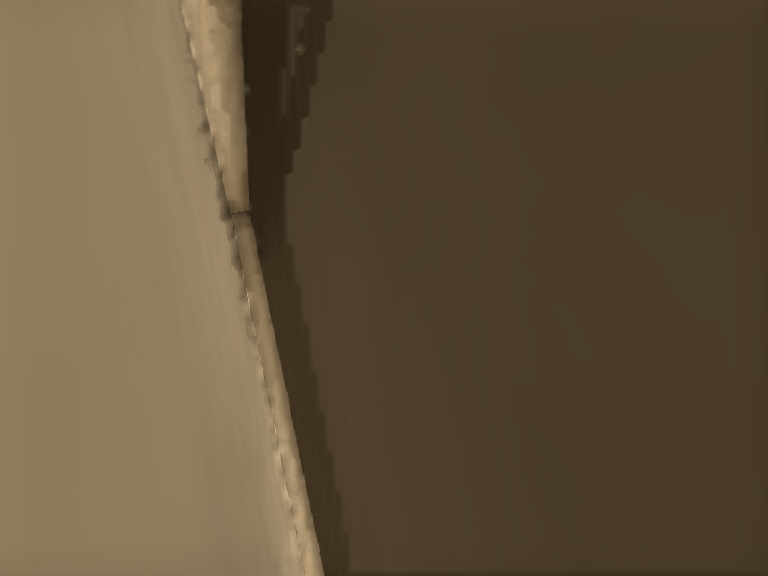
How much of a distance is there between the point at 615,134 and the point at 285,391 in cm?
273.5

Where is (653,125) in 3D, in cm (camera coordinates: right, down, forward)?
(5.4, -3.2, 10.3)

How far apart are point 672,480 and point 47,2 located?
144 millimetres

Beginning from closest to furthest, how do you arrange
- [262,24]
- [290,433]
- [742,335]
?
1. [742,335]
2. [262,24]
3. [290,433]

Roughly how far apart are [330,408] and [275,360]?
198.9 centimetres

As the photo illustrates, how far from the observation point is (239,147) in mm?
1656

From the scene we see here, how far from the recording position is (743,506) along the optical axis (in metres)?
0.101

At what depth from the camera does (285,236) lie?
0.965 m

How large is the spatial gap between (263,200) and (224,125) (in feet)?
0.814

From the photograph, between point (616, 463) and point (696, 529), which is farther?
point (616, 463)

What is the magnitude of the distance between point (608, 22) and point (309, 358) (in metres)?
0.919

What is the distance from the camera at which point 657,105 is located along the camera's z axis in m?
0.102

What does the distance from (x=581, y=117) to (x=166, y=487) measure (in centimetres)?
11.5

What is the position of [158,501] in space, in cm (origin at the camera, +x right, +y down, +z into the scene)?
(-3.0, 2.9, 7.0)

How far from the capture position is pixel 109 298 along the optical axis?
6.6 centimetres

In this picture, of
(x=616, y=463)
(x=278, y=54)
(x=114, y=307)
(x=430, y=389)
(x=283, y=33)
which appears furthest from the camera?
(x=278, y=54)

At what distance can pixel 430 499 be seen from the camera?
0.329 m

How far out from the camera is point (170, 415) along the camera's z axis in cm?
8.9

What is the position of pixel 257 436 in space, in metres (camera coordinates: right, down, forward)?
(-0.103, 0.121, 0.421)

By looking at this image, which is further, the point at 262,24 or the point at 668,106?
the point at 262,24

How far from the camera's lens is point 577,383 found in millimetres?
147

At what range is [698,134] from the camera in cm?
9.4

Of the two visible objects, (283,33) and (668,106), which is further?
(283,33)
